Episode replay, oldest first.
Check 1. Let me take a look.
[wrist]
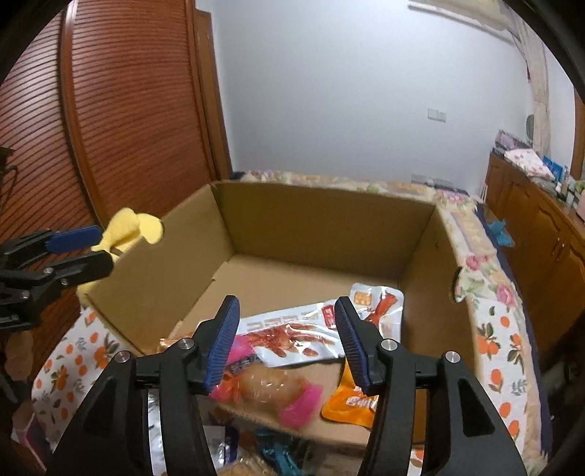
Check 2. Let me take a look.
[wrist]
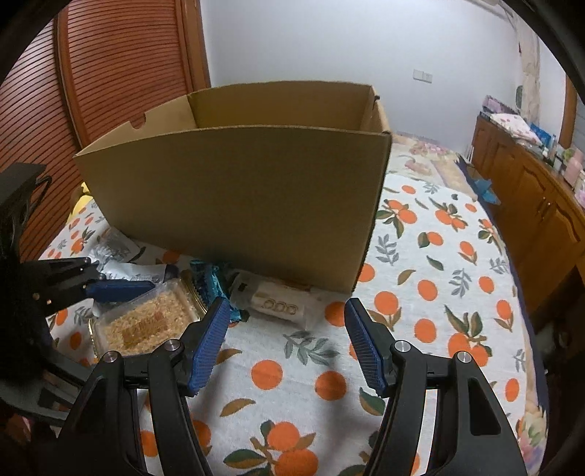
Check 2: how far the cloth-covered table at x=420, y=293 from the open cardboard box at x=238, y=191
Straight line: 163mm.
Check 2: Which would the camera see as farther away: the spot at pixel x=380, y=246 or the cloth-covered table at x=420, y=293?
The more distant is the spot at pixel x=380, y=246.
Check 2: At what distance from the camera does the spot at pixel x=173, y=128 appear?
Somewhere near 297mm.
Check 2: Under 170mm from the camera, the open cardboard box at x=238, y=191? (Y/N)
Y
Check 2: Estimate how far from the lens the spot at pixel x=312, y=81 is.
About 252mm.
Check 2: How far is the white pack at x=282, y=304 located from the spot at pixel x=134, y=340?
approx 112mm
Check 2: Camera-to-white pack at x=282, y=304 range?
Around 154mm.
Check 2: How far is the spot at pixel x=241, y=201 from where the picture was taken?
It's about 129mm away.
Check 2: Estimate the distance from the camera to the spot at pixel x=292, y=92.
The camera is 270mm from the spot at pixel x=292, y=92.
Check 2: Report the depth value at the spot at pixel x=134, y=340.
Looks like 122mm.
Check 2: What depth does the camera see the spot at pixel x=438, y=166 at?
Depth: 893mm.
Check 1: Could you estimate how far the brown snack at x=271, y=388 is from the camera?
Close to 163mm.
